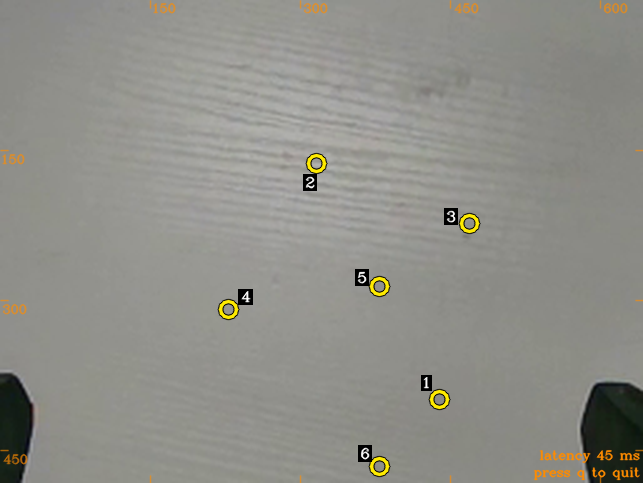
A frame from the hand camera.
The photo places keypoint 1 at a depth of 362 millimetres.
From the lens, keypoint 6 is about 358 millimetres away.
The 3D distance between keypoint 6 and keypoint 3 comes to 98 millimetres.
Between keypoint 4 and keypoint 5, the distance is 58 millimetres.
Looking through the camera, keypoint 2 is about 381 millimetres away.
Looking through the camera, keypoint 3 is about 374 millimetres away.
